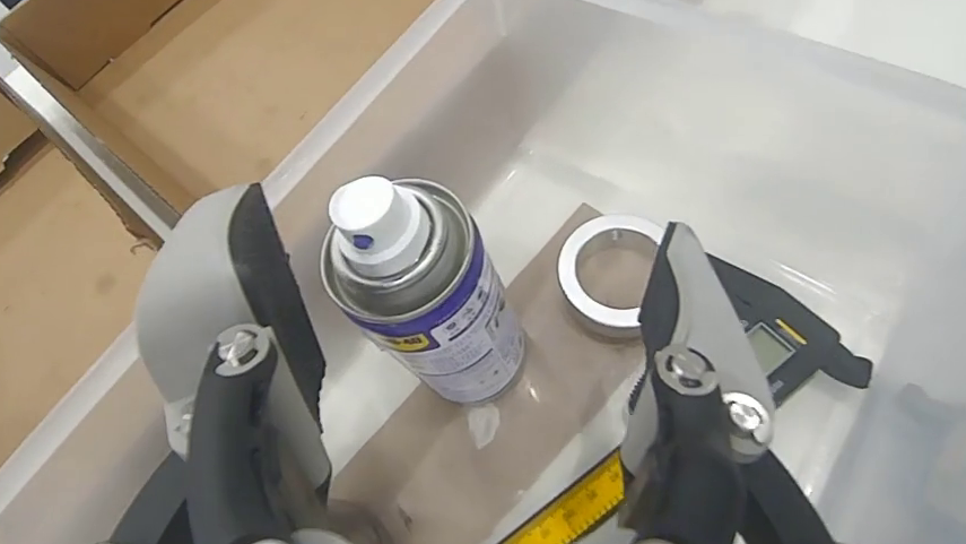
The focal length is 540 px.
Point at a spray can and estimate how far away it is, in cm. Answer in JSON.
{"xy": [428, 313], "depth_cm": 13.9}
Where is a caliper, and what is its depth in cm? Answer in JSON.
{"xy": [786, 350], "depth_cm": 18.1}
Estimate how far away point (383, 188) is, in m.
0.130
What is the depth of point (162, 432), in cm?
16.0
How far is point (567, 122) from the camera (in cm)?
25.0
